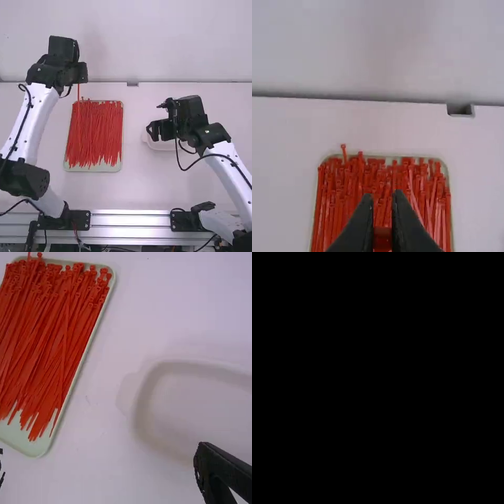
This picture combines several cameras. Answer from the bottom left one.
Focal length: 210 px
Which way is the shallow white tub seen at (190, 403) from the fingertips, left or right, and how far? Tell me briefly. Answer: Maybe 13.4 centimeters right.
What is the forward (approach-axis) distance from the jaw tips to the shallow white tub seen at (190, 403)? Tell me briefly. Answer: About 18.3 centimeters along the axis.
